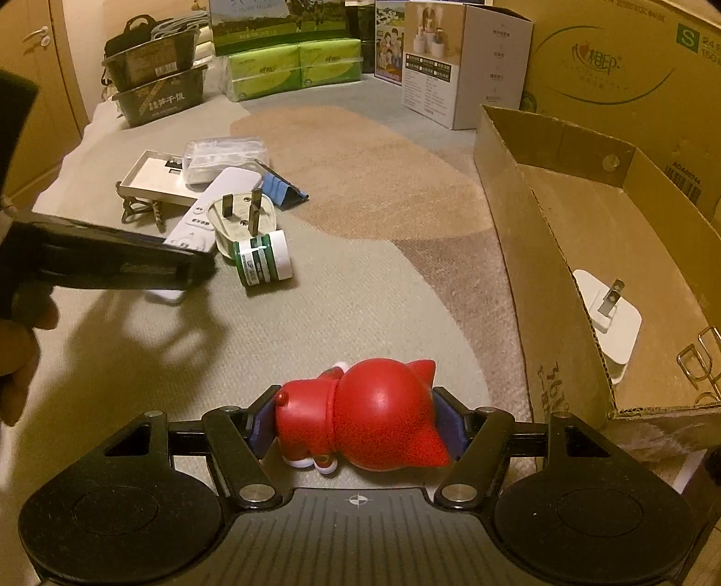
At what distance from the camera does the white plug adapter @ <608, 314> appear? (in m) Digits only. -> 0.151
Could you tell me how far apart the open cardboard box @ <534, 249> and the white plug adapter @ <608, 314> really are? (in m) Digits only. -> 0.056
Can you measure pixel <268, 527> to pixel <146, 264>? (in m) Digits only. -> 0.129
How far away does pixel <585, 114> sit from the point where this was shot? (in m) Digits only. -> 0.337
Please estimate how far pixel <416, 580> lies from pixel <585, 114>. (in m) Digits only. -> 0.501
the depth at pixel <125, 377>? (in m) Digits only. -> 0.165
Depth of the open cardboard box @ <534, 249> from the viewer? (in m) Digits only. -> 0.170
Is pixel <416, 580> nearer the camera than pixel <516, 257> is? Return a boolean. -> True
